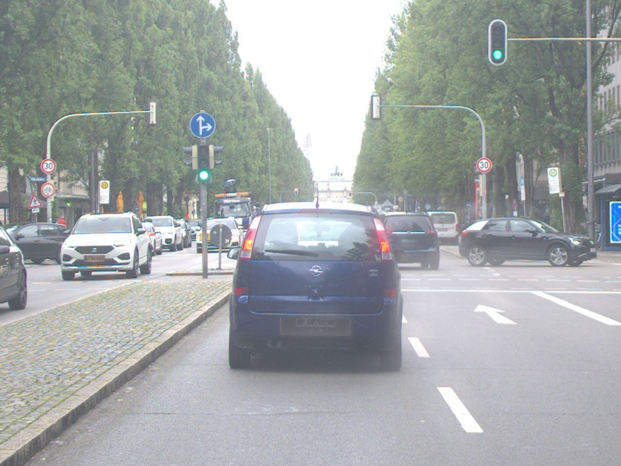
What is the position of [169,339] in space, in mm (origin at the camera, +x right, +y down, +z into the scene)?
(-1528, 1142, 18229)

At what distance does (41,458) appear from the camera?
32.6 ft

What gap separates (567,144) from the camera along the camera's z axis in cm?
7626

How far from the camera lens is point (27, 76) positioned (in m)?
76.2

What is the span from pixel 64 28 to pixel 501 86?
20332 mm

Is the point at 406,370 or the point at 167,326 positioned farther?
the point at 167,326

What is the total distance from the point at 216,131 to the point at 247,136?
2.42ft

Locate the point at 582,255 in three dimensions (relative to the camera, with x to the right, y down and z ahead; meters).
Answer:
(8.19, 0.67, 50.69)

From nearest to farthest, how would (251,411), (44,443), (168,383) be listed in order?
(44,443) → (251,411) → (168,383)

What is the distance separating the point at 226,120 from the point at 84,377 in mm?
25834

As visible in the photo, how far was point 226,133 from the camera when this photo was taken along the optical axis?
3959 cm

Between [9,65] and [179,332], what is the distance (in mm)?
58473

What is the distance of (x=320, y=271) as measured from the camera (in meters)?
15.4

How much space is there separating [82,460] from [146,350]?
262 inches

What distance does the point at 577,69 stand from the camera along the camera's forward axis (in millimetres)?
74044

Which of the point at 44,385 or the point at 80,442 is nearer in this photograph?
the point at 80,442

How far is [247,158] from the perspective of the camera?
39680 mm

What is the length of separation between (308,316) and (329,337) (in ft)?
0.91

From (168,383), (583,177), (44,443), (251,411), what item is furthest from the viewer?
(583,177)

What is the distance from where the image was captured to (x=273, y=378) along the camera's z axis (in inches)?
607

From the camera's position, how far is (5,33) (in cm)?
7425

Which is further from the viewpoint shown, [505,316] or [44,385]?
[505,316]

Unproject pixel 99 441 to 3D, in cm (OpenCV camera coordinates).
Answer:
(-137, 134, 1096)
